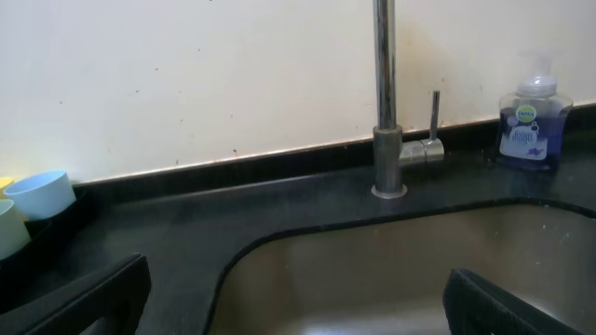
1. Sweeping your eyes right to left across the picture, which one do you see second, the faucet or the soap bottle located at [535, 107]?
The faucet
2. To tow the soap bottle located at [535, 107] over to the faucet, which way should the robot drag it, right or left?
Left
